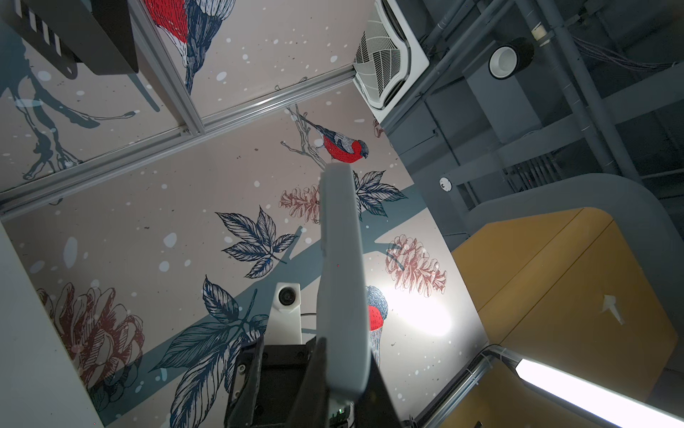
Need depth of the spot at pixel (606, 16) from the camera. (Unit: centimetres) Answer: Approx. 158.7 cm
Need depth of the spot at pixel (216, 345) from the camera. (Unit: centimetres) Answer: Approx. 60.1 cm
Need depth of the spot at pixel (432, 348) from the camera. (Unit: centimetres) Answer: Approx. 76.7 cm
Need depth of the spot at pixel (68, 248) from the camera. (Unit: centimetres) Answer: Approx. 56.2 cm
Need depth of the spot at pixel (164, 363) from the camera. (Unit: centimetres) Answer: Approx. 57.1 cm
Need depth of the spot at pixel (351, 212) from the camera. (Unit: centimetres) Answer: Approx. 8.2 cm
